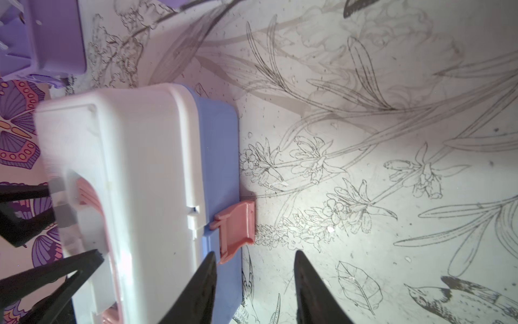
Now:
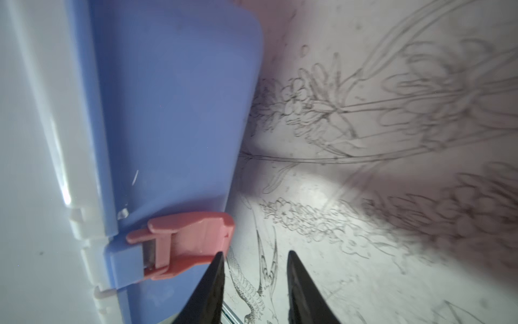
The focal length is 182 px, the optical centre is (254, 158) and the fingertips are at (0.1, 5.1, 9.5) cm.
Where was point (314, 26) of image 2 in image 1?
[253, 123]
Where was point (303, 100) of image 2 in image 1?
[253, 161]
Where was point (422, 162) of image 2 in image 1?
[313, 190]
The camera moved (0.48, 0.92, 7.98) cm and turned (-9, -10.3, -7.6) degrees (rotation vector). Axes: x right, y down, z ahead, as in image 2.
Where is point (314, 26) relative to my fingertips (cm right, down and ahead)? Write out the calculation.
In image 1: (253, 123)
Lens distortion: small
Without the rotation = (253, 123) rotated by (9, 10.3, 7.6) degrees = (294, 94)
Shift in y = 94 − 26 = 68 px
Pixels from centre = 94 − 158 = -64 px
Depth = (focal length × move down − pixels from centre × move ahead) ÷ shift = (182 × 0.92 − (-64) × 7.98) ÷ 68 = (167.44 − (-510.72)) ÷ 68 = 678.16 ÷ 68 = 10.0 cm
Right of the camera ≈ 3.3 cm
Down from the camera ≈ -6.8 cm
From the fingertips = (right, down, depth) − fingertips = (3.3, -6.8, 10.0) − (0.1, 5.1, 9.5) = (3.2, -11.9, 0.5) cm
Between the fingers? no
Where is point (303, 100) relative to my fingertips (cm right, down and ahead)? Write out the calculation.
In image 1: (253, 161)
Lens distortion: small, but non-square pixels can throw off triangulation
Depth by eye ≈ 12.1 cm
Right of the camera ≈ 3.3 cm
Down from the camera ≈ -3.6 cm
From the fingertips = (right, down, depth) − fingertips = (3.3, -3.6, 12.1) − (0.1, 5.1, 9.5) = (3.2, -8.7, 2.6) cm
Between the fingers? no
